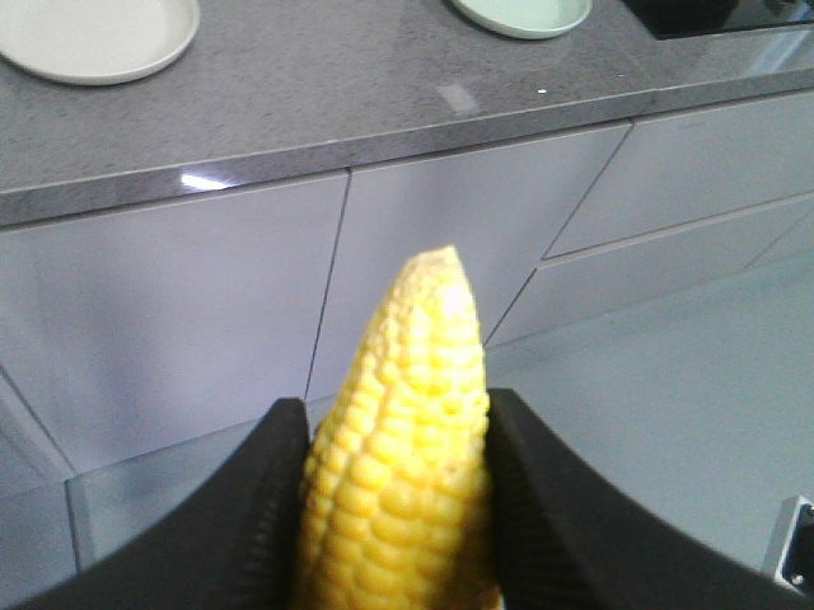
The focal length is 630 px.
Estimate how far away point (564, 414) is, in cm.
150.2
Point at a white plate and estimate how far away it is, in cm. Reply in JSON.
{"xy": [66, 41], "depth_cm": 63.1}
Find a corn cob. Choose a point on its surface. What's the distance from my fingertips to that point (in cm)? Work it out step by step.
Where the fingertips would meet: at (397, 430), depth ≈ 12.0 cm
Corn cob: at (397, 483), depth ≈ 9.8 cm
Ahead = object depth − fingertip depth = 9.8 − 12.0 = -2.2 cm
Right of the fingertips ≈ 0.0 cm
Down from the fingertips ≈ 0.3 cm
Total distance = √(ahead² + right² + down²) = √((-2.2)² + 0.0² + 0.3²) = 2.2 cm
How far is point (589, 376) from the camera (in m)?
1.572
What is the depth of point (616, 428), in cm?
151.0
